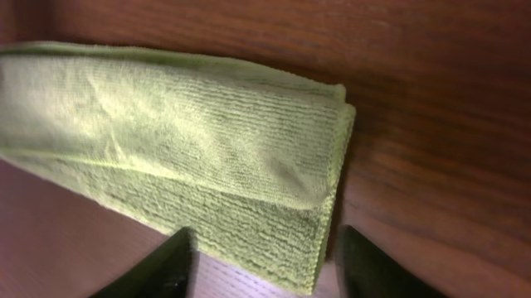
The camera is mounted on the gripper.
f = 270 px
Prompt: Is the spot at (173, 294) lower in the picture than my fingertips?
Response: Yes.

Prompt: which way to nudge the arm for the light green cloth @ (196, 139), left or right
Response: Left.

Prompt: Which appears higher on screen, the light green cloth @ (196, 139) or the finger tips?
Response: The light green cloth @ (196, 139).

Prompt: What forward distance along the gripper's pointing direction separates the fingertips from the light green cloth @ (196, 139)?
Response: 55 mm.

